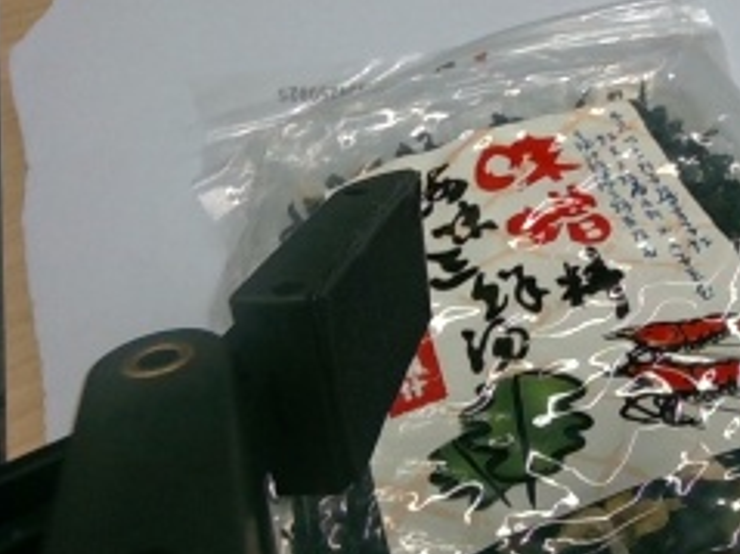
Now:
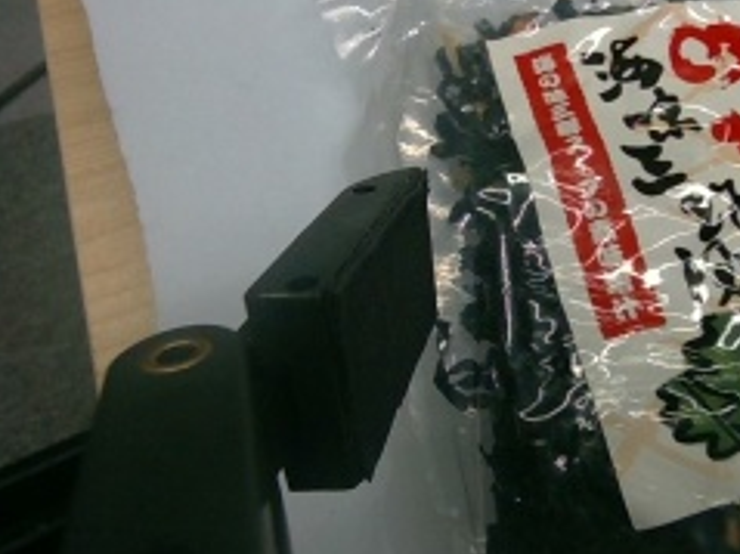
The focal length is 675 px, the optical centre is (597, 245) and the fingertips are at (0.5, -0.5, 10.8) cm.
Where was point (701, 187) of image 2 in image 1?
[491, 276]
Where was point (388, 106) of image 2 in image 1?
[242, 258]
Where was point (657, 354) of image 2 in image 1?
[435, 424]
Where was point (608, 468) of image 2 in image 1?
[380, 533]
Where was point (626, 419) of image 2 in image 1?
[399, 485]
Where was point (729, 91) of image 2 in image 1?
[525, 192]
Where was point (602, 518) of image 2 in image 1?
out of view
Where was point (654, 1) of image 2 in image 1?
[468, 132]
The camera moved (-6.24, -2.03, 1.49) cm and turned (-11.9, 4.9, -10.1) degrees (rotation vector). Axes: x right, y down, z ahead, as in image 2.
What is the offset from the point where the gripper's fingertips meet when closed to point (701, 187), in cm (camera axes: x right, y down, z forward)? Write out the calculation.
Same point in image 1: (491, 276)
Lens distortion: small
Without the rotation = (491, 276) rotated by (11.9, -4.9, 10.1) degrees = (438, 110)
Disparity in x = 438 - 701 = -263 px
Pixels from centre = 438 - 597 = -159 px
Depth = (focal length * move right - pixels from centre * move ahead) / disparity = (675 * (-6.24) - (-159) * 1.49) / (-263) = (-4212 - (-236.91)) / (-263) = -3975.09 / (-263) = 15.1 cm
Right of the camera = (x - centre x) * depth / focal length = (701 - 597) * 15.1 / 675 = 2.3 cm
Down from the camera = (y - centre y) * depth / focal length = (187 - 245) * 15.1 / 675 = -1.3 cm
From the fingertips = (right, down, depth) - fingertips = (2.3, -1.3, 15.1) - (0.5, -0.5, 10.8) = (1.8, -0.8, 4.3) cm
If I closed now, would that point be between the fingertips? no
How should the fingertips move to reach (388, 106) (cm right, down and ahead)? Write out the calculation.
Same point in image 1: (242, 258)
Lens distortion: small
Without the rotation = (242, 258) rotated by (11.9, -4.9, 10.1) degrees = (170, 40)
Disparity in x = 170 - 388 = -218 px
Pixels from centre = 170 - 597 = -427 px
Depth = (focal length * move right - pixels from centre * move ahead) / disparity = (675 * (-6.24) - (-427) * 1.49) / (-218) = (-4212 - (-636.23)) / (-218) = -3575.77 / (-218) = 16.4 cm
Right of the camera = (x - centre x) * depth / focal length = (388 - 597) * 16.4 / 675 = -5.1 cm
Down from the camera = (y - centre y) * depth / focal length = (106 - 245) * 16.4 / 675 = -3.4 cm
From the fingertips = (right, down, depth) - fingertips = (-5.1, -3.4, 16.4) - (0.5, -0.5, 10.8) = (-5.6, -2.9, 5.6) cm
If I closed now, would that point be between the fingertips? no
